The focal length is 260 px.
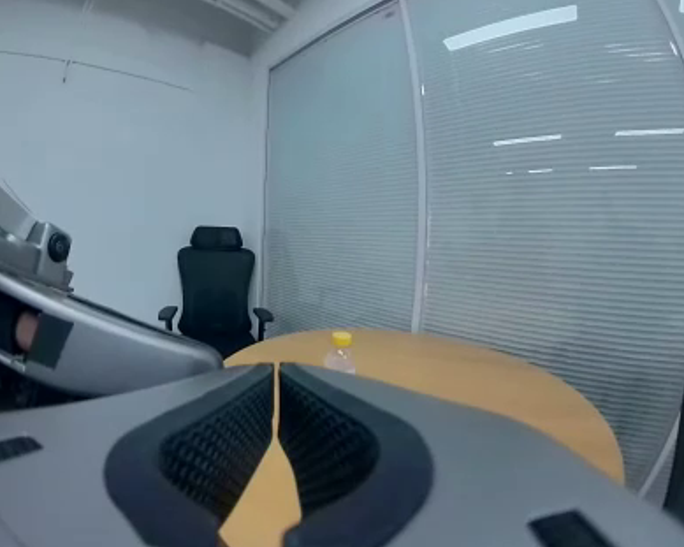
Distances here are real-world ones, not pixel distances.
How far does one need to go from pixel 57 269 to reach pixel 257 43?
2589 mm

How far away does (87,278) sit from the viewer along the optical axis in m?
1.161

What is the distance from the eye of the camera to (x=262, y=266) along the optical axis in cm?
186.2

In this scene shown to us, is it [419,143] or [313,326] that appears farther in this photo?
[313,326]

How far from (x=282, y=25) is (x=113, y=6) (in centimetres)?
134.6

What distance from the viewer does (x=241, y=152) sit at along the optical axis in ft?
6.040

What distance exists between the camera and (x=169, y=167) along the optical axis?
1.452m

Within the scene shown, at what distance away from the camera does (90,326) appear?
0.068 m

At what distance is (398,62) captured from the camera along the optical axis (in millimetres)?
1090

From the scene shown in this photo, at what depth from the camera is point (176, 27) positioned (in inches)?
48.77

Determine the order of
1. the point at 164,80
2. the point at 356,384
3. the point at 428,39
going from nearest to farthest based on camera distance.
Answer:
the point at 356,384 → the point at 428,39 → the point at 164,80

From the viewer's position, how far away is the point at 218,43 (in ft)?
5.024

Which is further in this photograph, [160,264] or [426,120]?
[160,264]

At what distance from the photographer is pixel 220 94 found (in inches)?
64.25

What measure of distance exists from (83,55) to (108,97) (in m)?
0.379

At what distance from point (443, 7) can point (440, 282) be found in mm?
1279

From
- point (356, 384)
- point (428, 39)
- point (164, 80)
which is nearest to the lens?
point (356, 384)

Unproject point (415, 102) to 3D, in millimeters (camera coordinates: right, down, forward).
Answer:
(373, -753, 1078)

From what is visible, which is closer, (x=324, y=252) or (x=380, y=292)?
(x=380, y=292)

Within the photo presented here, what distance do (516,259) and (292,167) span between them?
4.319 feet

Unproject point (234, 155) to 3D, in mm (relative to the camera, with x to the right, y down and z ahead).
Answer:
(-811, -912, 1803)

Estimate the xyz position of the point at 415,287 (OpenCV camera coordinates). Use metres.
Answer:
(0.325, 0.065, 1.207)

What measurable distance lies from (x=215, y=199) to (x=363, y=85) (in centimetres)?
128.0
